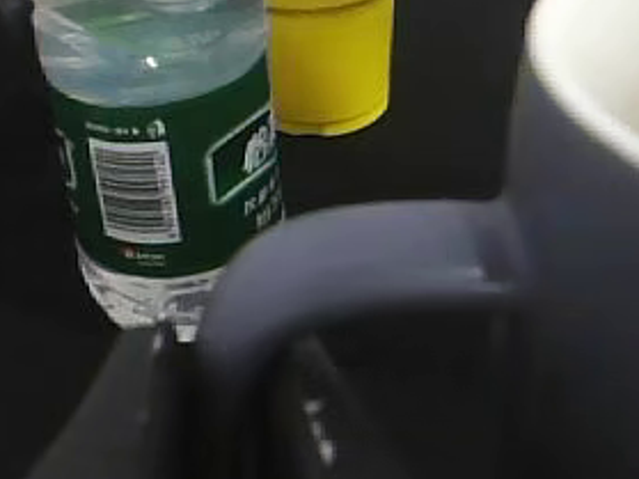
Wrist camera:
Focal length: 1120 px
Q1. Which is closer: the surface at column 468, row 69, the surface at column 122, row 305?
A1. The surface at column 122, row 305

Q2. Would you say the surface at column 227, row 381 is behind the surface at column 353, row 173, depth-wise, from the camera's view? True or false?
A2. False

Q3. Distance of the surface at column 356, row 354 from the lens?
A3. Approximately 30.1 centimeters

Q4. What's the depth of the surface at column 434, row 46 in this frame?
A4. Approximately 43.3 centimeters

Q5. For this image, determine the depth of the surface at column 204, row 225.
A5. Approximately 28.7 centimeters

